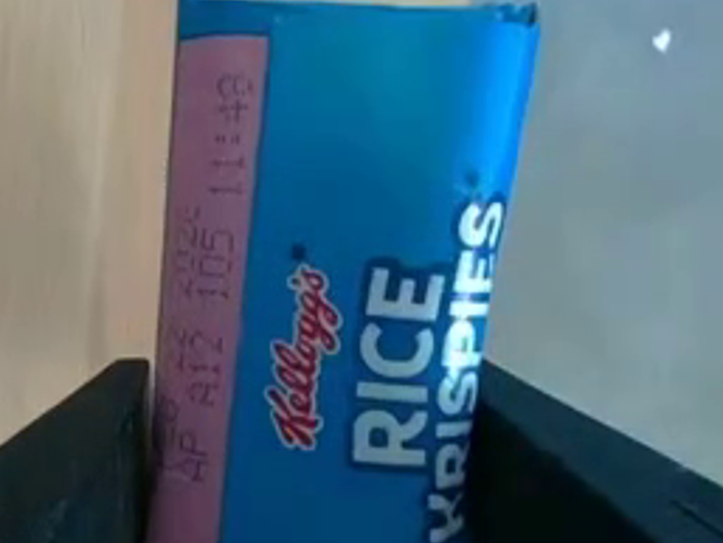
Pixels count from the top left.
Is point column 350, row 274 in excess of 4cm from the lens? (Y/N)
Y.

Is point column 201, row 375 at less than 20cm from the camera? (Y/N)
Y.

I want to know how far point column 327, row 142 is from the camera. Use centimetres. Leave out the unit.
8.7

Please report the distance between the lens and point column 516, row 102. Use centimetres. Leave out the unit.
9.2

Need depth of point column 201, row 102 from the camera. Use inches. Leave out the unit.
3.5

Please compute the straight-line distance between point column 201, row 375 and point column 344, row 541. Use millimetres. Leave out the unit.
21

